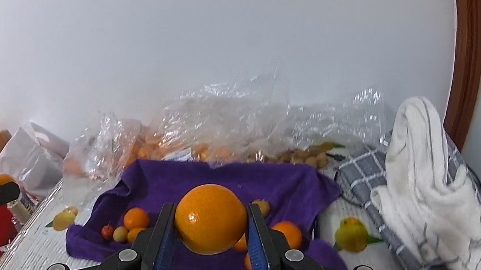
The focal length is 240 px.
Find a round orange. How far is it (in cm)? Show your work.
Pixel: (211, 217)
Opposite edges: (190, 190), (229, 248)
Size in the image = √((229 - 190)² + (248 - 190)²) = 70 px
True size ≈ 3.2 cm
Depth = focal length · true size / size in the image = 240 · 3.2 / 70 = 11.0 cm
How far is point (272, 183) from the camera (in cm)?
37.1
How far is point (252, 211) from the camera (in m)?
0.107
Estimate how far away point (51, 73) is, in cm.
51.8
